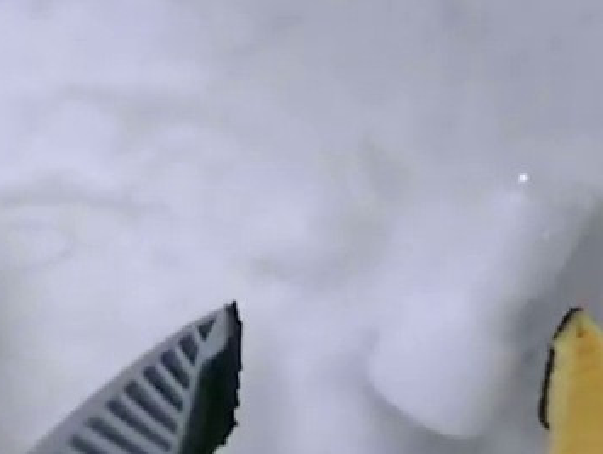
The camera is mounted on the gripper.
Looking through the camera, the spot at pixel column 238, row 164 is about 5.6 inches away.
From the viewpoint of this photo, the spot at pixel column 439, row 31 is 4.9 inches away.
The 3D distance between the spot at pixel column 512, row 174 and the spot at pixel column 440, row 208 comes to 0.5 inches.
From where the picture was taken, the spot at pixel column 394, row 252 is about 5.3 inches away.
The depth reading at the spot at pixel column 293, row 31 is 5.3 inches.
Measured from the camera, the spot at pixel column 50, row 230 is 6.3 inches away.
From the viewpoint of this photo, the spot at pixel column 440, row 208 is 5.2 inches away.
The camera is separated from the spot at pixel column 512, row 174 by 5.0 inches.
